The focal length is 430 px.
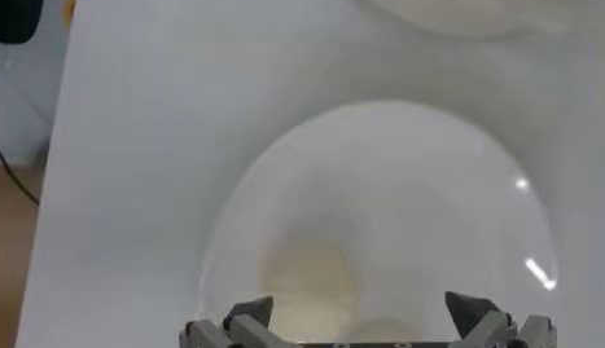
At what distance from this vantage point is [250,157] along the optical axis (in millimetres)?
352

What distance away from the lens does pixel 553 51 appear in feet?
1.325

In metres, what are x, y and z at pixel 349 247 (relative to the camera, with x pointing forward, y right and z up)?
(0.353, 0.040, -0.062)

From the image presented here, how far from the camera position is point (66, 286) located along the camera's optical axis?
1.066ft

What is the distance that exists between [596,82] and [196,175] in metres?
0.396

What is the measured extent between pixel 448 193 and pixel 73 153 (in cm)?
30.2

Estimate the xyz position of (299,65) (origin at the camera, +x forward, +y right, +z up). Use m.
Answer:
(0.364, -0.001, 0.090)

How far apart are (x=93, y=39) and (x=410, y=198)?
0.911 ft

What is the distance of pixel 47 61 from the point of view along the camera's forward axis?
81.1 cm

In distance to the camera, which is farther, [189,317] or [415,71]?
[415,71]

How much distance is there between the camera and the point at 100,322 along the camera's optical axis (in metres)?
0.326

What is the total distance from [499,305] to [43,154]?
2.656ft

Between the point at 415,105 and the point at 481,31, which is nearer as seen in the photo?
the point at 415,105

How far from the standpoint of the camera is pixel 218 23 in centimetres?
35.7

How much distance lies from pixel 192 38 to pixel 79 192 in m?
0.145

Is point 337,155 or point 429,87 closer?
point 337,155

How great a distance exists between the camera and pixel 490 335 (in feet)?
0.509

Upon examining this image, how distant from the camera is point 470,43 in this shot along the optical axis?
1.281ft

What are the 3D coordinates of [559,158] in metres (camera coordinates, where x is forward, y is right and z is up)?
(0.396, 0.251, 0.016)

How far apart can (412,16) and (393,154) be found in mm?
124

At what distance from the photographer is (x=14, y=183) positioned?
0.837 m
